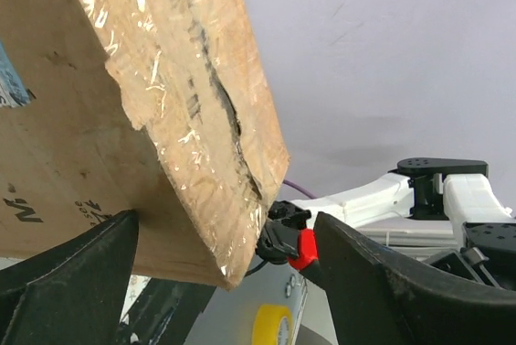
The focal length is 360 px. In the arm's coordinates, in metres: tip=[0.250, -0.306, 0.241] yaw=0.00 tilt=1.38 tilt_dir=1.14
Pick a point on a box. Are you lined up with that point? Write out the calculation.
Box: at (121, 62)
Spot straight below the gripper: (40, 227)
Gap right in the image ≈ -0.061 m (as if seen from straight overhead; perspective puts the point's pixel right of the landing spot)
Gap up in the image ≈ 0.041 m
Image right, in the arm's axes = (cos(yaw), sin(yaw)) = (cos(0.00), sin(0.00)) = (1.000, 0.000)
Image up, in the arm's axes = (-sin(yaw), cos(yaw)) = (0.000, 1.000)
Move = gap right * image right + gap up * image up = -0.061 * (1.000, 0.000) + 0.041 * (0.000, 1.000) = (-0.061, 0.041) m
Goal = tip + move = (0.250, -0.306) + (-0.061, 0.041) = (0.189, -0.265) m
Distance to move = sqrt((-0.061)^2 + 0.041^2) = 0.073 m
Lined up (within 0.02 m)? 0.073 >= 0.02, so no
